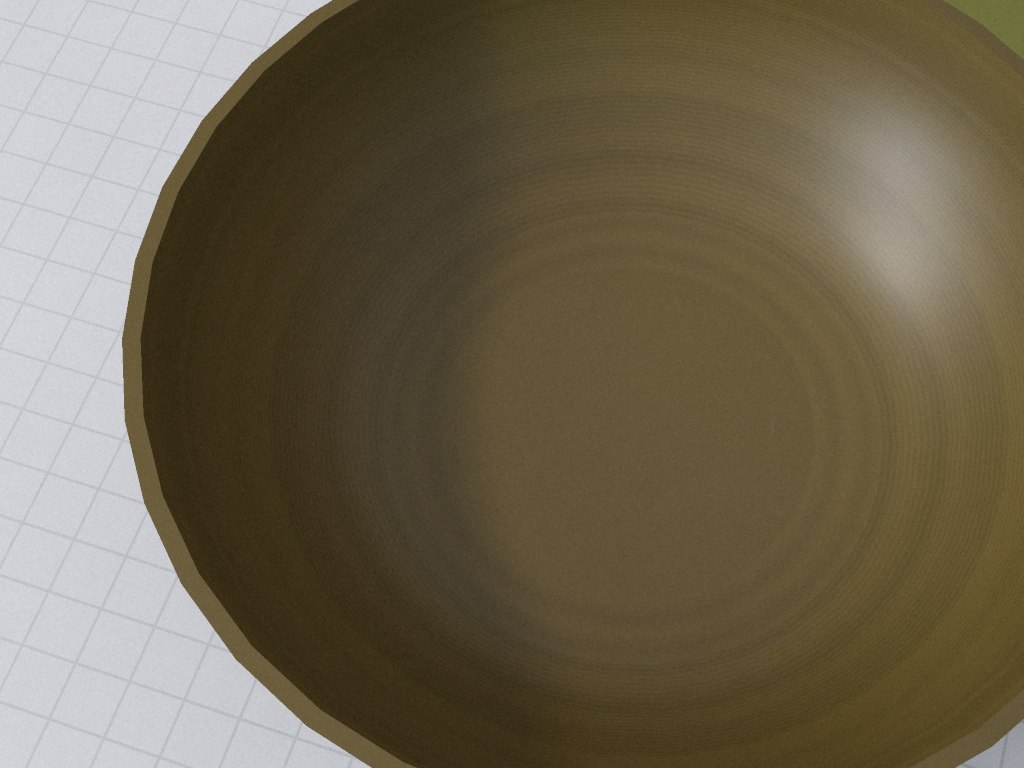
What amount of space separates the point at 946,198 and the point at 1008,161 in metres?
0.01

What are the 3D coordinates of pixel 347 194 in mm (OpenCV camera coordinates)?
(-31, -36, 293)

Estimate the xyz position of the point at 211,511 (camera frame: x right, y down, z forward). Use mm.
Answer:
(-49, 21, 251)

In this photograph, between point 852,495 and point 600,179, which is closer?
point 852,495

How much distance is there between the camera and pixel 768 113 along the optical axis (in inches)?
11.88

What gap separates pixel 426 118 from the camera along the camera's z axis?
29.9 cm

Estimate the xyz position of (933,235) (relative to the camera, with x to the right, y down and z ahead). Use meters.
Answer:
(0.079, -0.028, 0.289)

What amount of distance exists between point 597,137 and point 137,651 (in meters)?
0.13

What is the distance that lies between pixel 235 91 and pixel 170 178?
0.02 meters

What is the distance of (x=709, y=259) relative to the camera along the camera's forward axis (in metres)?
0.30

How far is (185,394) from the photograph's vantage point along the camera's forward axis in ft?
0.85

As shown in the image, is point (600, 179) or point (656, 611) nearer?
point (656, 611)

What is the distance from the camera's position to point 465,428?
0.29 metres

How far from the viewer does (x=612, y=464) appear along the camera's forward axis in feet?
0.94

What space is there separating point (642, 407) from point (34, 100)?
14.8 cm

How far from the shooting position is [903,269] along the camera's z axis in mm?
292

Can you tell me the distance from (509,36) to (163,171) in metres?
0.08

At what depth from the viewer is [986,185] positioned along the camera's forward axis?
281 mm

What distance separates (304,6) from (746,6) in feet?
0.34

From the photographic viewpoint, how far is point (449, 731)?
0.24 metres
